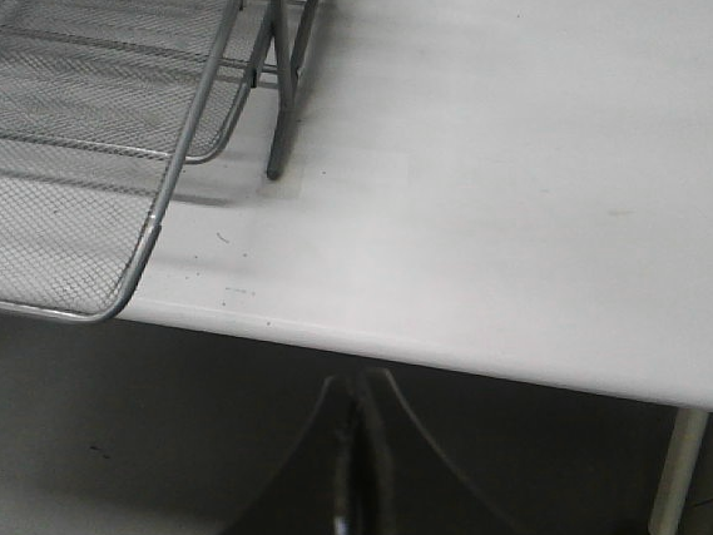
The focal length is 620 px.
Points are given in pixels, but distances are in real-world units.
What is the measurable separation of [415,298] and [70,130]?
0.884 ft

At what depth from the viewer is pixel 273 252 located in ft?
1.36

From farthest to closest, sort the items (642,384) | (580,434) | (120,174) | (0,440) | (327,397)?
(0,440) → (580,434) → (120,174) → (642,384) → (327,397)

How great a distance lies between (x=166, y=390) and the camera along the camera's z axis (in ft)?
3.79

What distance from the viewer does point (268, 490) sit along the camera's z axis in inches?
3.00

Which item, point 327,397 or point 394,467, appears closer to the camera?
point 394,467

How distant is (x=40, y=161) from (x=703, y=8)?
1.805ft

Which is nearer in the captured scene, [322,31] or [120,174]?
[120,174]

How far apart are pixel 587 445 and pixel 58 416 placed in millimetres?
926

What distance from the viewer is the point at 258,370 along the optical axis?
1.11 m

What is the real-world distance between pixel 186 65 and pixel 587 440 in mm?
862

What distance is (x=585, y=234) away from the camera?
16.59 inches

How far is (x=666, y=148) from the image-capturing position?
0.46 m

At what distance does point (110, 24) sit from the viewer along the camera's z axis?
501mm

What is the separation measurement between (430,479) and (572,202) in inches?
15.35

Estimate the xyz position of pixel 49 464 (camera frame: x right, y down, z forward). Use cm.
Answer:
(-54.0, 34.6, 110.0)

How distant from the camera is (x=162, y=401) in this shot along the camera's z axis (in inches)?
45.09

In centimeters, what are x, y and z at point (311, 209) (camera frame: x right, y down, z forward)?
(-3.2, -4.0, 43.0)

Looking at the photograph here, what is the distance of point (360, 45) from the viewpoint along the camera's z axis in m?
0.51

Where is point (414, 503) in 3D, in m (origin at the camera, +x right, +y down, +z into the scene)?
(0.007, 0.027, 0.072)

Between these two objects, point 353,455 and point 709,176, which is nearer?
point 353,455

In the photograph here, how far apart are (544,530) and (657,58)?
75.4cm

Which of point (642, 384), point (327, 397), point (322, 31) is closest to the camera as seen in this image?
point (327, 397)
